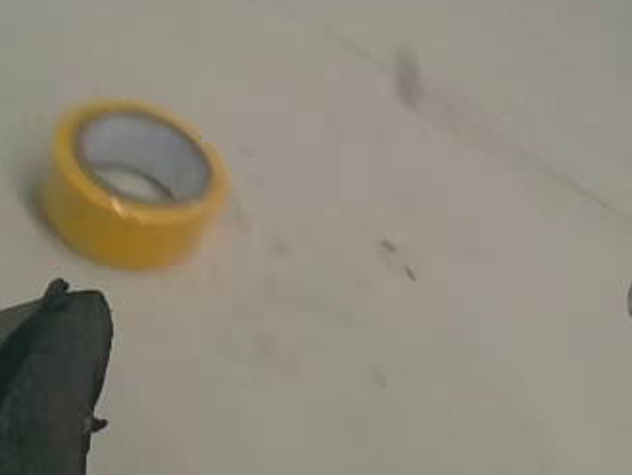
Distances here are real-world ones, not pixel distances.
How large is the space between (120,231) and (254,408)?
55 millimetres

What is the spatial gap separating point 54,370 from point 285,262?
0.485 ft

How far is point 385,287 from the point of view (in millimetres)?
238

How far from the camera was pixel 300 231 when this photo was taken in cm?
23.9

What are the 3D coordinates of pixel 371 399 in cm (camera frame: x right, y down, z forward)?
(1.5, 4.3, 20.4)

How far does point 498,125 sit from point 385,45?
0.217 ft

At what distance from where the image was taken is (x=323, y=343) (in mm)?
211

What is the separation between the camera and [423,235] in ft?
0.88

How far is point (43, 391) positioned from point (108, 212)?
0.382 feet

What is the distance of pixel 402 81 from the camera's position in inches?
13.48

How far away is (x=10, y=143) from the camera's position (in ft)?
0.68

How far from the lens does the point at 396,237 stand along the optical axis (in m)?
0.26

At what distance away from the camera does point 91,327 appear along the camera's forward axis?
9.7 centimetres

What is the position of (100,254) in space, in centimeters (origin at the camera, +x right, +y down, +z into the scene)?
(-5.5, 0.4, 19.3)

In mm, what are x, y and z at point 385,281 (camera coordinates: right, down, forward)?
(22, 14, 240)

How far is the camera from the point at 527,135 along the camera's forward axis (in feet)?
1.19

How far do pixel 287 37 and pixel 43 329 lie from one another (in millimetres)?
263
